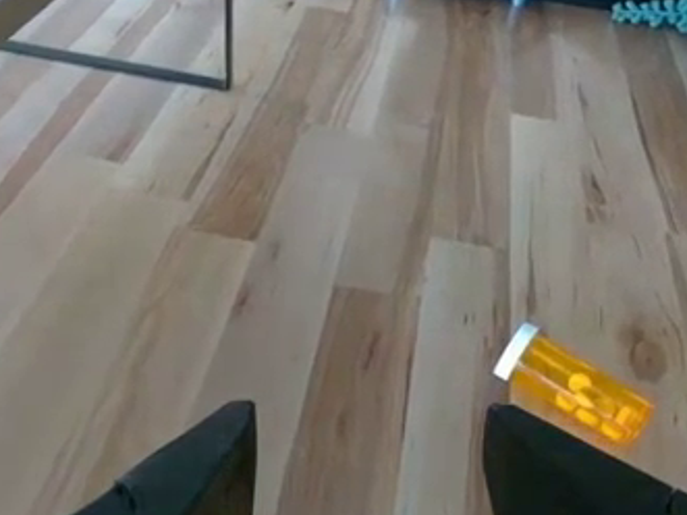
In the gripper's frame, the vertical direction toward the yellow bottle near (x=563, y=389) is down.
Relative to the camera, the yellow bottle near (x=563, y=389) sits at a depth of 29.2 centimetres.
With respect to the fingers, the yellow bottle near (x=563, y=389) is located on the right.
